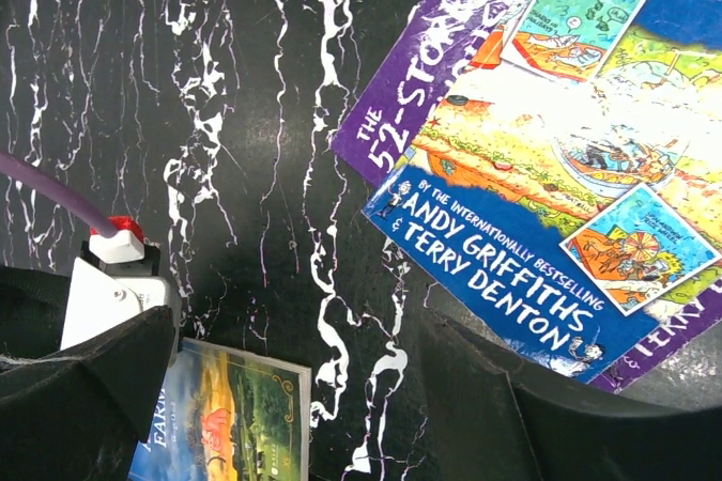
Which way to the book near (221, 460) from the tool tip, left or right?
(a) left (b) right
(a)
if the hand moves 2 inches straight ahead, does it still fall short of the book near (221, 460)
(a) No (b) Yes
(a)
